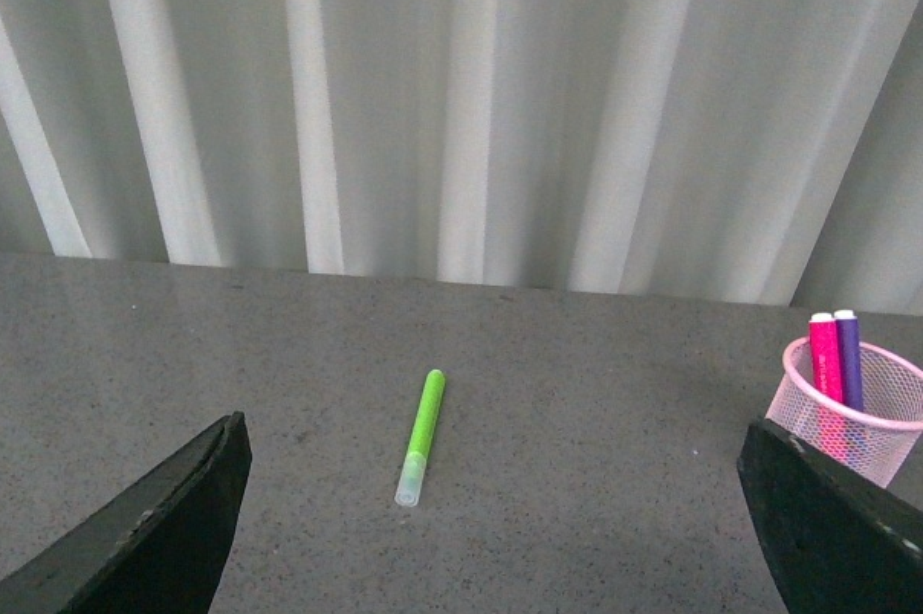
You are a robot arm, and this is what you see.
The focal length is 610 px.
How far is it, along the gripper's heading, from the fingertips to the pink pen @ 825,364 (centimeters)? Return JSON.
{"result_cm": 23.9}
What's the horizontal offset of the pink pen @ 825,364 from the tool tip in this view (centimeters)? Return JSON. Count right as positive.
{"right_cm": 24.1}
